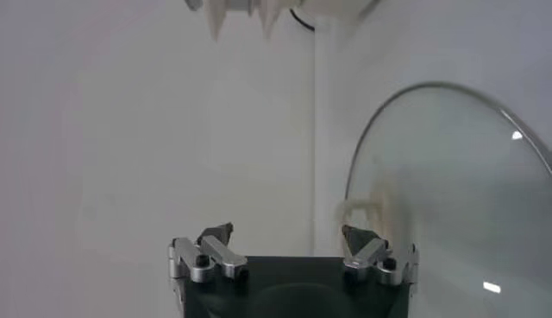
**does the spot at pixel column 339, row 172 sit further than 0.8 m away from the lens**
No

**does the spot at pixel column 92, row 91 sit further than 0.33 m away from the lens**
Yes

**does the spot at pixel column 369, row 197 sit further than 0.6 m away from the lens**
No

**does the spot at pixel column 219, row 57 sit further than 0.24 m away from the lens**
Yes

